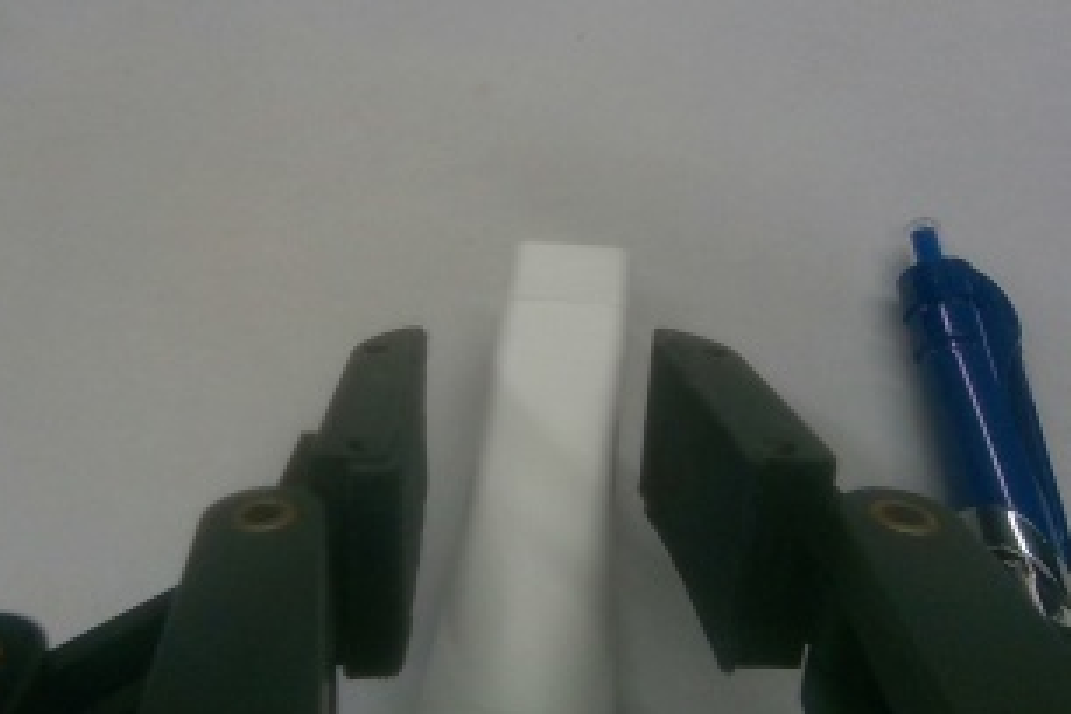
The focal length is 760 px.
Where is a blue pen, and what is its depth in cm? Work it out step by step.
Position in the image: (981, 390)
Endpoints: (935, 433), (1034, 409)
Size in pixels = √((1034 - 935)² + (433 - 409)²) = 102 px
Physical size ≈ 1.5 cm
Depth = focal length · physical size / size in pixels = 760 · 1.5 / 102 = 11.2 cm
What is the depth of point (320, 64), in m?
0.19
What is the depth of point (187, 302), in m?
0.15
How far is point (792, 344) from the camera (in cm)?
13.5
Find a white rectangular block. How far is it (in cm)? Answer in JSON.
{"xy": [551, 442], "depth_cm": 9.0}
